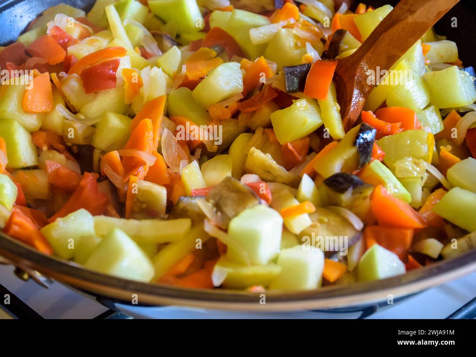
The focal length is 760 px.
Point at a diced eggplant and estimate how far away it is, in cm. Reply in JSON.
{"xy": [330, 232], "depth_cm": 36.1}
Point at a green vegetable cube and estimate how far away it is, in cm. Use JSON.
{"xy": [121, 257], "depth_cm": 33.3}
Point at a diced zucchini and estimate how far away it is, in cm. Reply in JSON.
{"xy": [144, 229], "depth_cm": 35.7}
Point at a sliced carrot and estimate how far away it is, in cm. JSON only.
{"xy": [97, 58], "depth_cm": 43.3}
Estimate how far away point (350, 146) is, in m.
0.380
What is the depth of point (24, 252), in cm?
32.2
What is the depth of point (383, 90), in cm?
41.6
